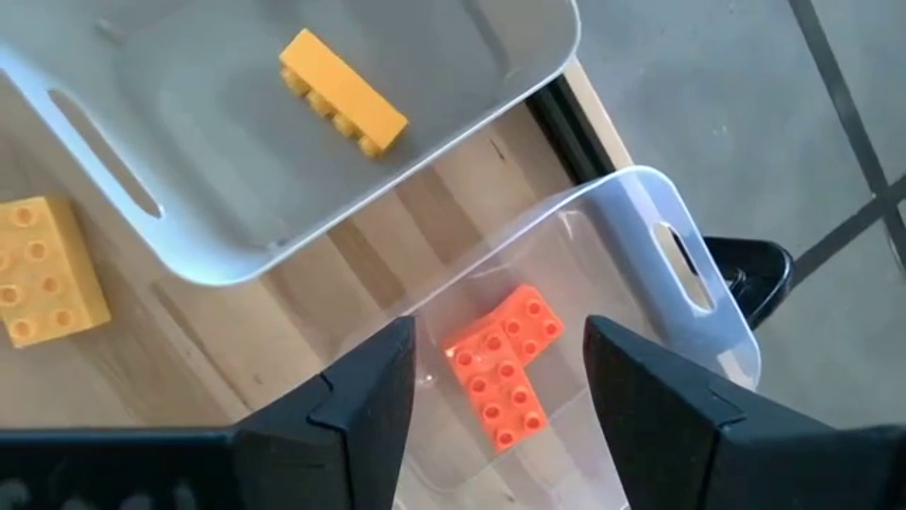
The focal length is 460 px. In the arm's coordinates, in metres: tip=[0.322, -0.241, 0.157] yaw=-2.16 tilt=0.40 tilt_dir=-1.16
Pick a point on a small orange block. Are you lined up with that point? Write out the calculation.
Small orange block: pixel (51, 298)
Where the gripper would land: (416, 280)
Error right in the picture ≈ -0.171 m
Error up in the picture ≈ -0.004 m
Picture right, in the arm's axes = (cos(yaw), sin(yaw)) = (cos(-2.16), sin(-2.16)) = (-0.556, -0.831)
Picture up, in the arm's axes = (-sin(yaw), cos(yaw)) = (0.831, -0.556)
Move = error right * picture right + error up * picture up = -0.171 * (-0.556, -0.831) + (-0.004) * (0.831, -0.556) = (0.092, 0.144) m
Goal = tip + move = (0.322, -0.241) + (0.092, 0.144) = (0.414, -0.097) m
Distance to move = sqrt(0.092^2 + 0.144^2) = 0.171 m
Lined up (within 0.02 m)? 0.171 >= 0.02, so no
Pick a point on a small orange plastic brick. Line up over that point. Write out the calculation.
Small orange plastic brick: pixel (489, 370)
Where the gripper would land: (416, 280)
Error right in the picture ≈ 0.031 m
Error up in the picture ≈ -0.042 m
Picture right, in the arm's axes = (cos(yaw), sin(yaw)) = (cos(-2.16), sin(-2.16)) = (-0.556, -0.831)
Picture up, in the arm's axes = (-sin(yaw), cos(yaw)) = (0.831, -0.556)
Move = error right * picture right + error up * picture up = 0.031 * (-0.556, -0.831) + (-0.042) * (0.831, -0.556) = (-0.052, -0.002) m
Goal = tip + move = (0.322, -0.241) + (-0.052, -0.002) = (0.270, -0.243) m
Distance to move = sqrt((-0.052)^2 + (-0.002)^2) = 0.052 m
Lined up already (within 0.02 m)? 0.052 >= 0.02, so no
